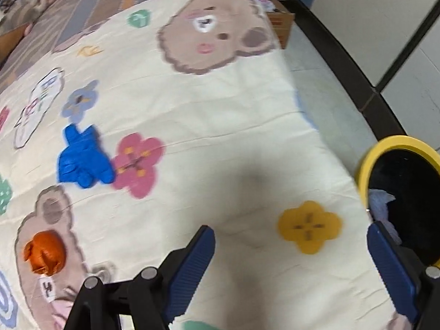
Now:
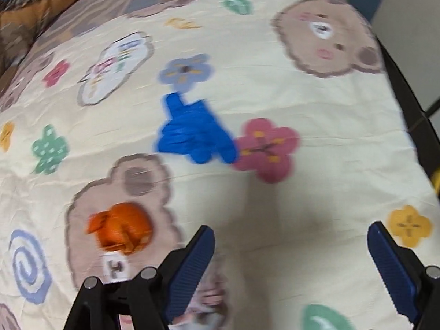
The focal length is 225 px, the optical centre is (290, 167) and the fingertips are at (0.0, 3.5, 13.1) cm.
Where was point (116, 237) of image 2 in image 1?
[40, 262]
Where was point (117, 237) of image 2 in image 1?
[40, 262]
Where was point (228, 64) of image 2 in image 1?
[111, 85]
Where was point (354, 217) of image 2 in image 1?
[229, 224]
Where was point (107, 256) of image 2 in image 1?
[42, 279]
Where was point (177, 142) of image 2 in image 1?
[68, 171]
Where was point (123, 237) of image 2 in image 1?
[42, 261]
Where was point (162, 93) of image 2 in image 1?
[63, 127]
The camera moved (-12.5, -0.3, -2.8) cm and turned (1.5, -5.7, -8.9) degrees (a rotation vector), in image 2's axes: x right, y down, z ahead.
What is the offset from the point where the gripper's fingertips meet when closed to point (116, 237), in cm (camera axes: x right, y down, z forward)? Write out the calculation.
Match in image 1: (40, 262)
Lens distortion: too large to triangulate
Depth by eye ≈ 17.2 cm
Right of the camera ≈ -17.9 cm
Down from the camera ≈ 7.2 cm
Offset = (right, down, depth) - fingertips = (-17.9, 7.2, 17.2) - (0.0, 3.5, 13.1) = (-17.9, 3.7, 4.1) cm
Would closing now pinch that exact spot? no
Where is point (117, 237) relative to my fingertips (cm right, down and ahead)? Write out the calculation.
Match in image 1: (40, 262)
Lens distortion: too large to triangulate
Depth by eye ≈ 17.2 cm
Right of the camera ≈ -17.7 cm
Down from the camera ≈ 7.2 cm
Offset = (right, down, depth) - fingertips = (-17.7, 7.2, 17.2) - (0.0, 3.5, 13.1) = (-17.7, 3.7, 4.1) cm
Would closing now pinch that exact spot? no
